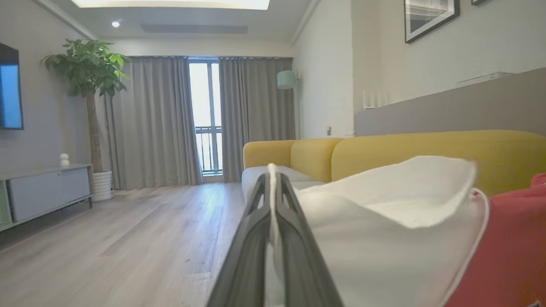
Query: what depth is the potted plant @ 90,68 at
A rough figure will do.
Result: Estimated at 242 cm.
Query: Kindly provide the distance between the wooden floor @ 141,243 and the potted plant @ 90,68. A rough figure will do.
Result: Approximately 217 cm.
Query: Can you tell how far the wooden floor @ 141,243 is from the camera? A rough figure will do.
Result: The camera is 147 cm from the wooden floor @ 141,243.
Query: The spot at pixel 383,68: less than 100 cm from camera? Return a boolean.
Result: false
Query: How far back from the lens is the spot at pixel 355,14? A rough figure will do.
Result: 187 cm or so.
Query: Of the two, the spot at pixel 209,125 and the spot at pixel 314,5, which one is farther back?
Result: The spot at pixel 209,125, I'd say.
Query: What's the distance from my viewpoint to the spot at pixel 106,141? A rough figure will do.
Result: Its depth is about 321 cm.
Query: the depth at the spot at pixel 248,29? A rough figure will do.
Result: 329 cm.
